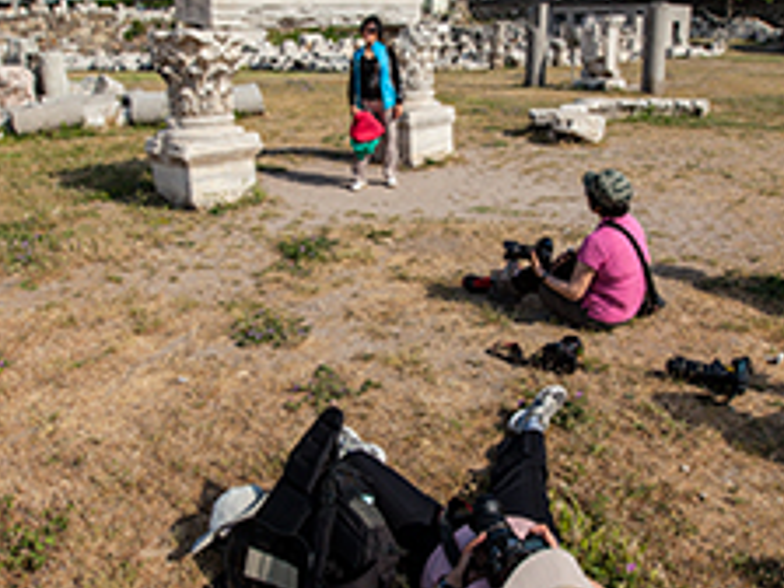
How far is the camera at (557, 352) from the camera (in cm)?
447.7
